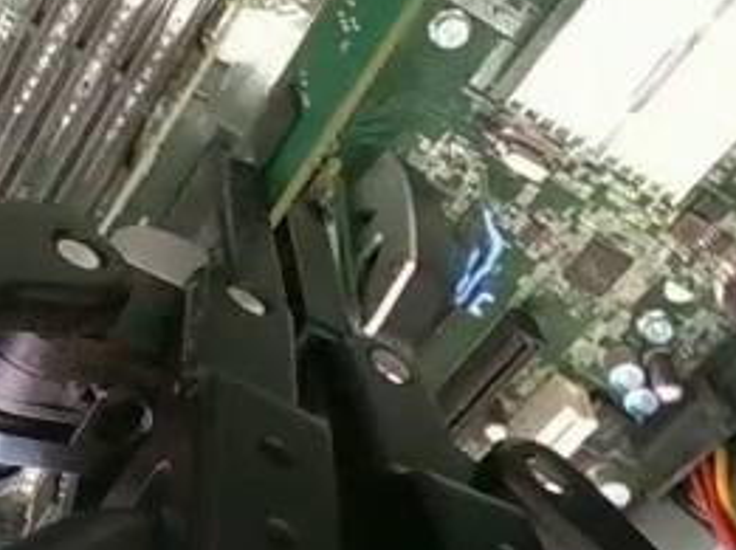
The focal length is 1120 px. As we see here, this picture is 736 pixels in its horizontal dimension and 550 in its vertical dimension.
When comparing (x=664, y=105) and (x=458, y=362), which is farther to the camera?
(x=458, y=362)

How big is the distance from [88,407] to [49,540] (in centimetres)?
3.5

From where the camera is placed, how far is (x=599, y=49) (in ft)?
0.74

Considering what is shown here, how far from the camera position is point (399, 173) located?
21.2 centimetres

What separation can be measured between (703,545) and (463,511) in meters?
0.19

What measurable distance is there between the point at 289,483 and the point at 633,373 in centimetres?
19.2

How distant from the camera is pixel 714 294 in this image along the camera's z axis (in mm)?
271

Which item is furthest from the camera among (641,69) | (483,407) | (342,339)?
(483,407)

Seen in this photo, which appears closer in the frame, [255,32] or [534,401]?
[255,32]

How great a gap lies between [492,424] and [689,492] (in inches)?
1.79

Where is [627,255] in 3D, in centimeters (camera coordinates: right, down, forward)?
(5.7, -0.4, 26.4)

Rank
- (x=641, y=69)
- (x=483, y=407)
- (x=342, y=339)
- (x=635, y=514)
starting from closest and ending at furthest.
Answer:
(x=342, y=339)
(x=641, y=69)
(x=483, y=407)
(x=635, y=514)

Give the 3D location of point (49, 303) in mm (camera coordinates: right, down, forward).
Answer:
(-33, 3, 111)

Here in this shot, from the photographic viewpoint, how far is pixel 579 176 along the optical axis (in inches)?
9.98

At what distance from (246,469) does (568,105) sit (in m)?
0.16

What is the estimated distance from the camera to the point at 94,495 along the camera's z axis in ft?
0.36

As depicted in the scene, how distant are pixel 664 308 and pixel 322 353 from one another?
14.9 cm

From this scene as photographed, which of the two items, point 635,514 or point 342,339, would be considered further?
point 635,514

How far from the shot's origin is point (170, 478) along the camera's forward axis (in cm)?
9.4

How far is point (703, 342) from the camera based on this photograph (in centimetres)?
27.7

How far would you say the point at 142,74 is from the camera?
23.3 centimetres

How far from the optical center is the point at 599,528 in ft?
0.41

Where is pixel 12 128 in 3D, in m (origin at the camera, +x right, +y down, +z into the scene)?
(-0.078, -0.032, 0.237)
